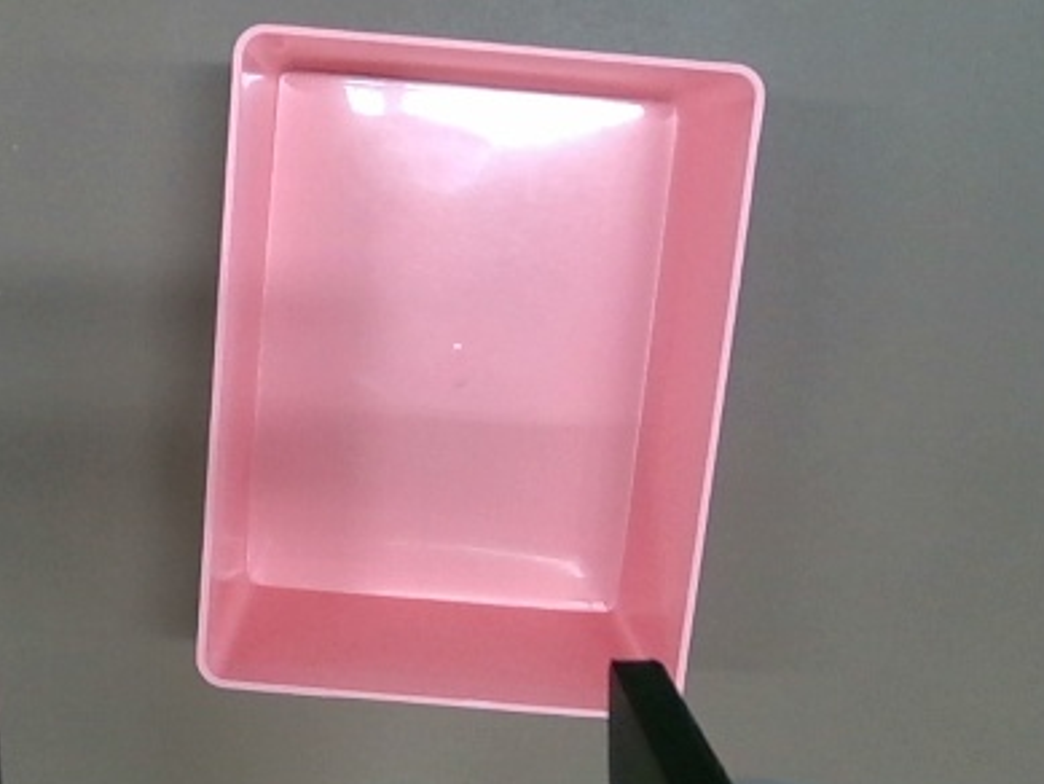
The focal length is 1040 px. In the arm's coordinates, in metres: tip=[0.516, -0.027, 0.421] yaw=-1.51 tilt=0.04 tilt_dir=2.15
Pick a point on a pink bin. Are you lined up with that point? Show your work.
Pink bin: pixel (481, 237)
Where the gripper would land: (369, 306)
Gap right in the picture ≈ 0.062 m
Gap up in the picture ≈ 0.038 m
Picture right, in the arm's axes = (cos(yaw), sin(yaw)) = (cos(-1.51), sin(-1.51)) = (0.061, -0.998)
Picture up, in the arm's axes = (-sin(yaw), cos(yaw)) = (0.998, 0.061)
Move = gap right * picture right + gap up * picture up = 0.062 * (0.061, -0.998) + 0.038 * (0.998, 0.061) = (0.042, -0.060) m
Target = tip + move = (0.516, -0.027) + (0.042, -0.060) = (0.558, -0.087) m
Distance to move = sqrt(0.042^2 + (-0.060)^2) = 0.073 m
Lined up (within 0.02 m)? 0.073 >= 0.02, so no
